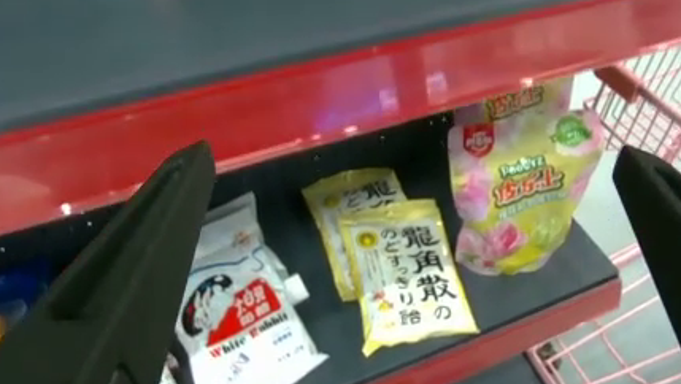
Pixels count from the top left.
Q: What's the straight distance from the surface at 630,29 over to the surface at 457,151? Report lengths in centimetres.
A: 26.3 centimetres
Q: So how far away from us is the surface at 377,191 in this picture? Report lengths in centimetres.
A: 70.9 centimetres
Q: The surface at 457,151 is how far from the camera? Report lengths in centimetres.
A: 54.2 centimetres
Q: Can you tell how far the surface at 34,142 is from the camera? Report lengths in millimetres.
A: 228 millimetres
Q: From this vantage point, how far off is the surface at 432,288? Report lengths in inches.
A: 23.7 inches
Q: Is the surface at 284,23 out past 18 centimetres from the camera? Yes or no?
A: Yes
